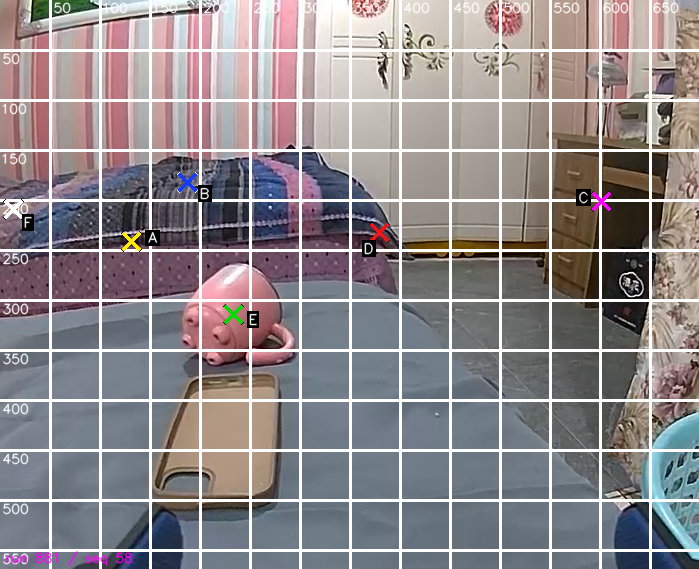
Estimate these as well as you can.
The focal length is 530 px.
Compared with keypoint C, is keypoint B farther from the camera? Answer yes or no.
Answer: No.
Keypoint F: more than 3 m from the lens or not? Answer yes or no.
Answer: No.
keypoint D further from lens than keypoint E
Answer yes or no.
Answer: Yes.
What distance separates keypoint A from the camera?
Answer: 1.27 m.
